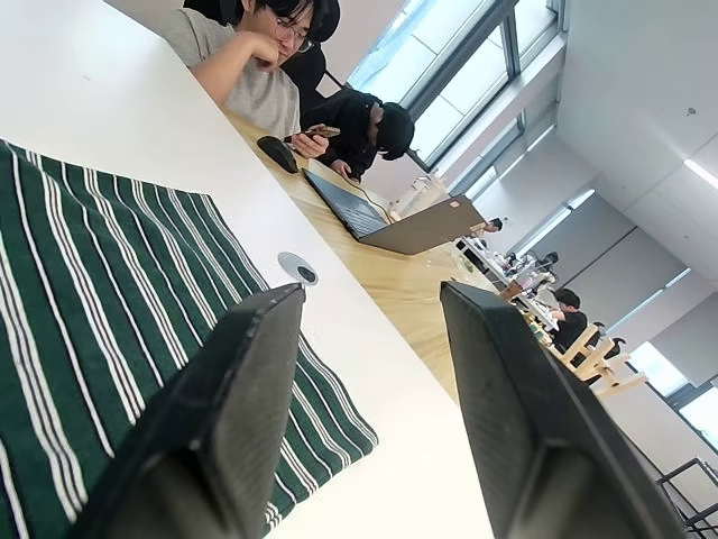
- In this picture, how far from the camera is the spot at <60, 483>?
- 137 mm
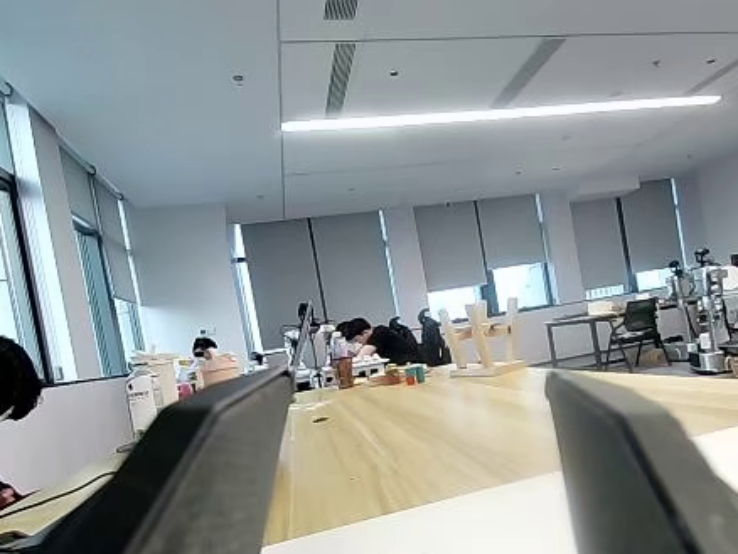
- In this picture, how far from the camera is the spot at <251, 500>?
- 78 mm
